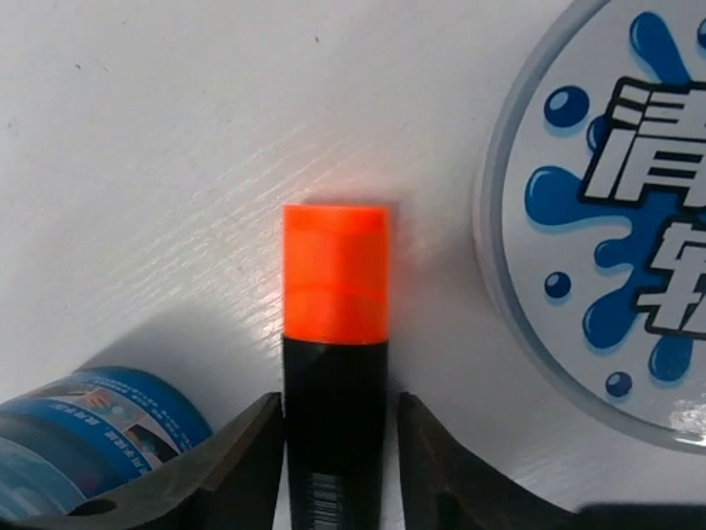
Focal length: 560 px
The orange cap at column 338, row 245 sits 12.4 centimetres from the camera.
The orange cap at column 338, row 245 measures 2.4 centimetres across.
